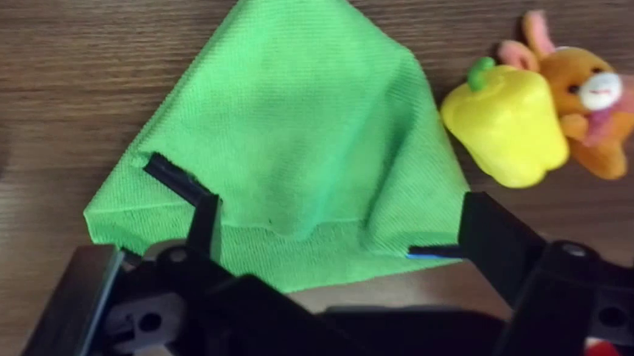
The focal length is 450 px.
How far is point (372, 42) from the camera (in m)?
0.231
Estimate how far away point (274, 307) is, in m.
0.087
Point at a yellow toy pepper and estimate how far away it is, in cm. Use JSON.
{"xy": [508, 125], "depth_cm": 22.1}
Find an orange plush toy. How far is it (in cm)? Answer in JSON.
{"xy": [584, 92], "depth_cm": 21.9}
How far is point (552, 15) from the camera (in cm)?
23.9
